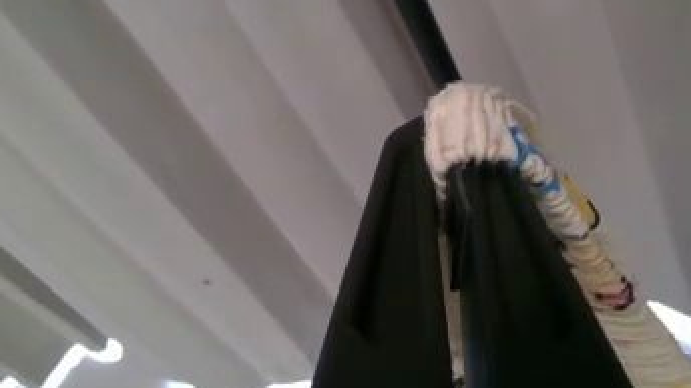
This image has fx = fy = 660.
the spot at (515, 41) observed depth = 0.865 metres
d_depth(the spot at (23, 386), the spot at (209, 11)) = 0.901 metres
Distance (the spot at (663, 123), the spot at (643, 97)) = 0.067 metres
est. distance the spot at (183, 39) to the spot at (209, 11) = 0.059 metres
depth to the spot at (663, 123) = 0.966 metres
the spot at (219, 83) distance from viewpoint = 0.954 metres
